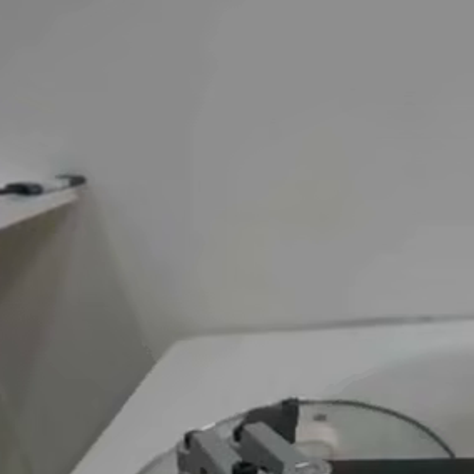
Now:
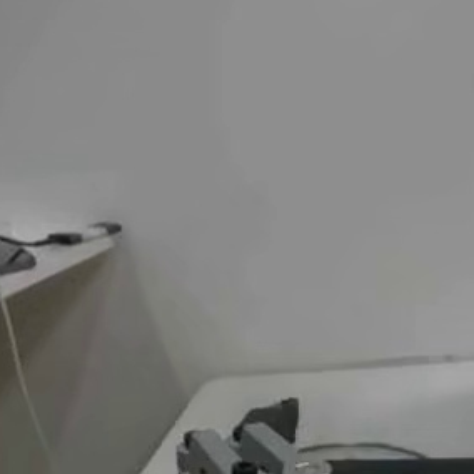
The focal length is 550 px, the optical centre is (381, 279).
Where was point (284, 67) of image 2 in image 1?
[256, 12]
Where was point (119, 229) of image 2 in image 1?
[83, 181]
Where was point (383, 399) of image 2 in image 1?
[354, 357]
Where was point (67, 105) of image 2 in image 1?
[24, 47]
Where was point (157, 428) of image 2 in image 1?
[125, 386]
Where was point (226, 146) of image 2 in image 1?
[194, 94]
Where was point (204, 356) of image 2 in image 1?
[172, 314]
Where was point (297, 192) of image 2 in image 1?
[269, 146]
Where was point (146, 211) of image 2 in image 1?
[110, 162]
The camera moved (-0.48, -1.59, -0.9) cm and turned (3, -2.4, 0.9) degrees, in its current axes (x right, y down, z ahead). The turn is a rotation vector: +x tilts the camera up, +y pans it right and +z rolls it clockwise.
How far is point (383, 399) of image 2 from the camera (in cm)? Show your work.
In image 1: (354, 357)
Lens distortion: small
Corrected for the turn = (354, 357) rotated by (-3, 2.4, -0.9) degrees = (378, 387)
Shift in y = 387 - 399 = -12 px
Pixels from centre = 387 - 279 = 108 px
Depth = (focal length * move down - pixels from centre * move ahead) / shift = (550 * (-1.59) - 108 * (-0.9)) / (-12) = (-874.5 - (-97.2)) / (-12) = -777.3 / (-12) = 64.8 cm
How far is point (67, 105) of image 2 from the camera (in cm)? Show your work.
In image 1: (24, 47)
Lens distortion: too large to triangulate
Estimated depth ≈ 66.5 cm
